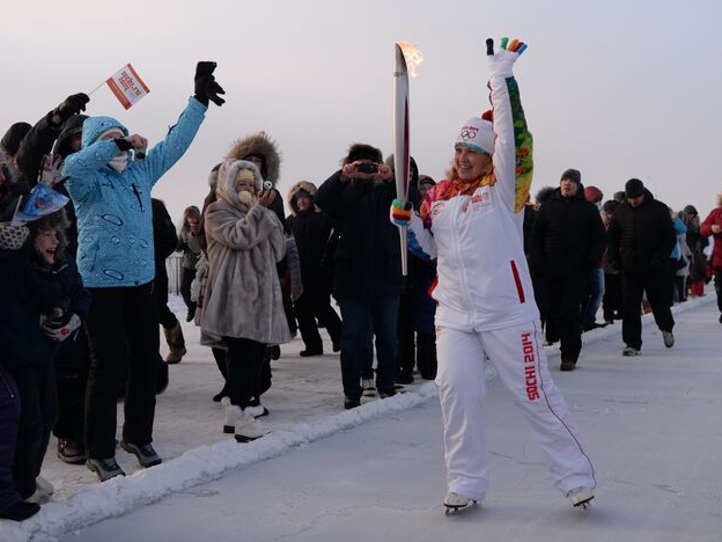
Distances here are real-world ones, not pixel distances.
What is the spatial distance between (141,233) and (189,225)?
6719mm

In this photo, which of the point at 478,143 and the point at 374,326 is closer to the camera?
the point at 478,143

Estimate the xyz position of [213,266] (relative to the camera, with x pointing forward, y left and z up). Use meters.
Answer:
(6.65, 0.98, 0.03)

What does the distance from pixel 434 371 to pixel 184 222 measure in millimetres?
4506

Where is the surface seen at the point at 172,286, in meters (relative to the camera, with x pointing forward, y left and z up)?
(25.69, 4.81, -0.40)

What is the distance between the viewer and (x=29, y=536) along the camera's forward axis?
4.04 metres

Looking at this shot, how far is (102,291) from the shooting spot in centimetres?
514

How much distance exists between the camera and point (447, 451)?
181 inches

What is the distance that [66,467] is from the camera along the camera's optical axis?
5559mm

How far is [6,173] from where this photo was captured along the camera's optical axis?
4.33 meters

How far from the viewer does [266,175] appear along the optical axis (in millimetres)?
7291

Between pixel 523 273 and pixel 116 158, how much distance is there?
2.19 m

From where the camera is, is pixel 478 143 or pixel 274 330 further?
pixel 274 330

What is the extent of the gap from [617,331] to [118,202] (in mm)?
9429

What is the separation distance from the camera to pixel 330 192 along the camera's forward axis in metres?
7.22

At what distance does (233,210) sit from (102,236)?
59.1 inches

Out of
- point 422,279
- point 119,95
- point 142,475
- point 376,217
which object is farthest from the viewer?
point 422,279

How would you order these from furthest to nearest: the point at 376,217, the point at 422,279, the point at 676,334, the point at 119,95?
the point at 676,334, the point at 422,279, the point at 376,217, the point at 119,95

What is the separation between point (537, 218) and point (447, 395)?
5833mm

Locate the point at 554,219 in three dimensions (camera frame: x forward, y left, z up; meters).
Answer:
(9.99, -1.96, 0.52)

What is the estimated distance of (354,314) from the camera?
7.32 meters

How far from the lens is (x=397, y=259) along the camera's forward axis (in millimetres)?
7471
